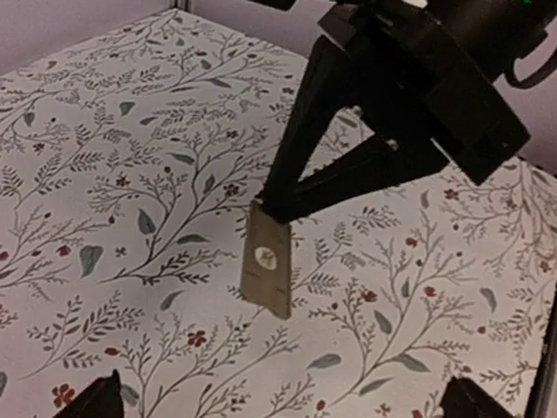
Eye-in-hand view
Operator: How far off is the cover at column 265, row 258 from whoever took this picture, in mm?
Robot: 183mm
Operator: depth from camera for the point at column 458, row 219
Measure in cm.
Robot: 45.7cm
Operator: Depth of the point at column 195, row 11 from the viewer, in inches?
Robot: 31.4in
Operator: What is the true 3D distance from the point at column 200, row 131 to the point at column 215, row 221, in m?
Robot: 0.137m
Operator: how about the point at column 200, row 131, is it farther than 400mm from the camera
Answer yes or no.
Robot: Yes
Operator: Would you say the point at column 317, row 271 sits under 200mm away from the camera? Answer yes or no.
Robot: No
